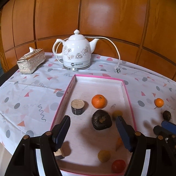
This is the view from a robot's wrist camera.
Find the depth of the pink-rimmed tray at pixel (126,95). 23.9 cm.
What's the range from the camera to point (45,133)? That's 6.8 cm.
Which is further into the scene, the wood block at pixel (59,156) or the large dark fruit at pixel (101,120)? The large dark fruit, by depth.
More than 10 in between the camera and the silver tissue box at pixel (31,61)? Yes
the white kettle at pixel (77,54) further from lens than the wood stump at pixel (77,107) Yes
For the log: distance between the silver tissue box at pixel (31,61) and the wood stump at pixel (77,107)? Around 38.4 cm, point to point.
